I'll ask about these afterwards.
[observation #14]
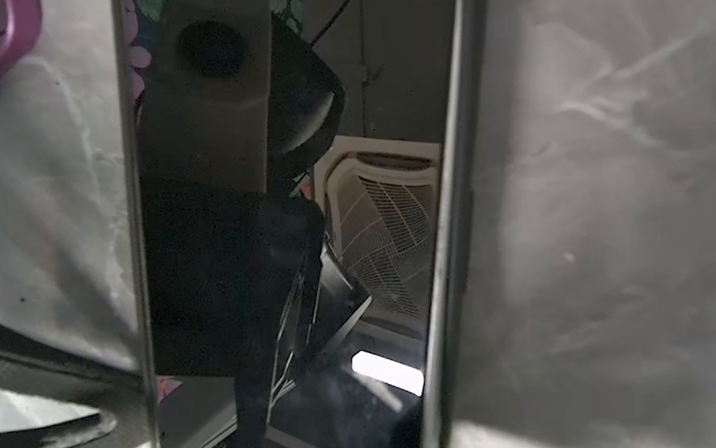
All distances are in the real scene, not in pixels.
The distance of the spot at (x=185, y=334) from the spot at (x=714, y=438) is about 4.4 inches.
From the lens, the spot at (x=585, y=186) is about 3.5 inches away.
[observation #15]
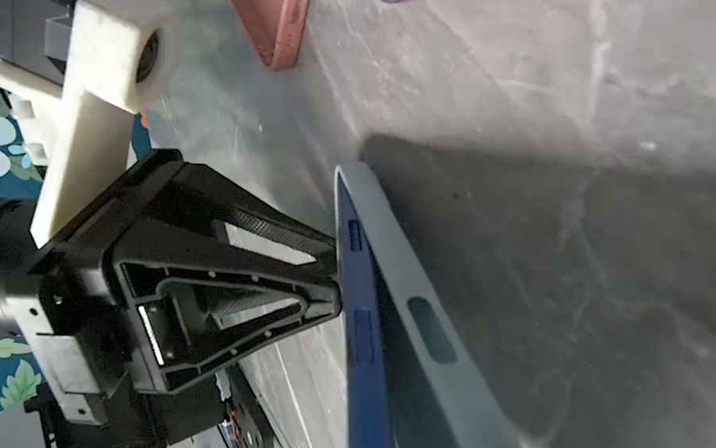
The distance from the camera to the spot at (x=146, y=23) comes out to 6.5 inches.
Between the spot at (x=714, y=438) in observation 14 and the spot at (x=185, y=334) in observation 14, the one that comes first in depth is the spot at (x=714, y=438) in observation 14.
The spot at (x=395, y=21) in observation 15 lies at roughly 6.3 inches from the camera.
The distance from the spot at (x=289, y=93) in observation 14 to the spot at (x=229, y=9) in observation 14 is 0.8 inches.
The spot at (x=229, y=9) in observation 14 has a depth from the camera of 4.1 inches.
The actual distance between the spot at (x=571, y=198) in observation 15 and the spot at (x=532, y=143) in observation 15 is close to 0.6 inches.
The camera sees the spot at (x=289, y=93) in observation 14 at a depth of 4.1 inches.
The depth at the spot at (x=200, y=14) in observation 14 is 4.2 inches.
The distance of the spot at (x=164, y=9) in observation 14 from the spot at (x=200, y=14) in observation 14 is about 0.4 inches.
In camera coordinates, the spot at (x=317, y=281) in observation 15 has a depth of 8.4 inches.
